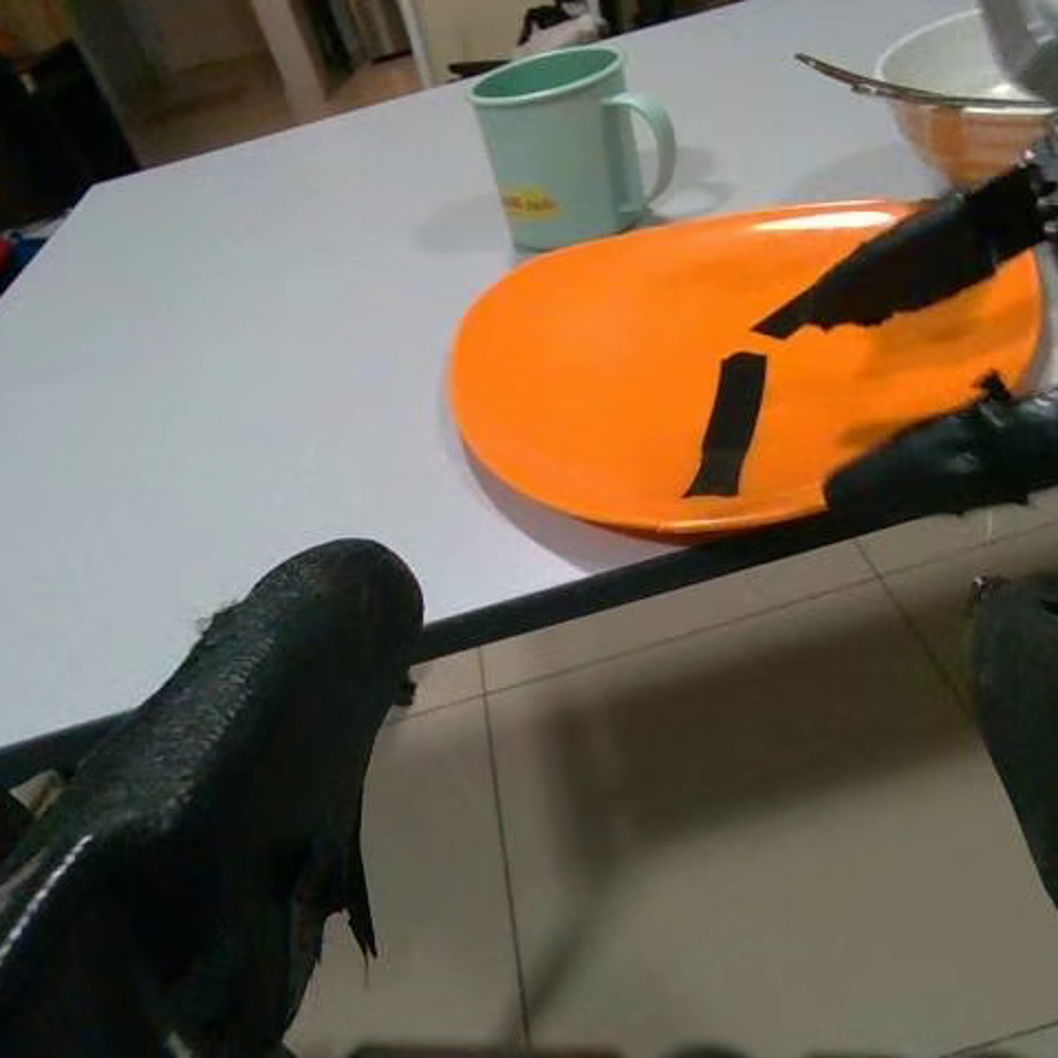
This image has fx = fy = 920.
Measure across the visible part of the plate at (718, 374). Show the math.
Real size ≈ 20.4 cm
Endpoints: (460, 423), (1040, 314)
Size in pixels = sqrt((1040 - 460)^2 + (423 - 314)^2) = 590 px
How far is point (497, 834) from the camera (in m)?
0.963
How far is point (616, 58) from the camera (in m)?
0.447
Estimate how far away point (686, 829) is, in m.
0.924
